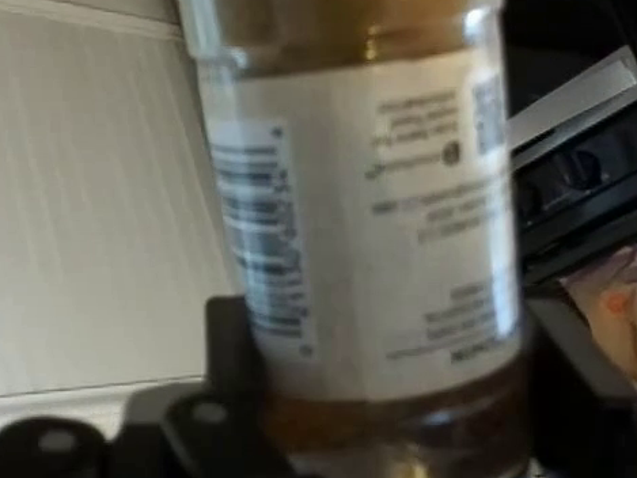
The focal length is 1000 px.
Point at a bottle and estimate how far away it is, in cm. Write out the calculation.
Location: (367, 201)
Endpoints: (241, 281), (516, 239)
Size in pixels = sqrt((516 - 241)^2 + (281 - 239)^2) = 278 px
True size: about 3.9 cm
Depth = focal length * true size / size in pixels = 1000 * 3.9 / 278 = 14.0 cm
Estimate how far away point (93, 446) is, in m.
0.117
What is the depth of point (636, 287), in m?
1.348
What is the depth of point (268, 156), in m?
0.133
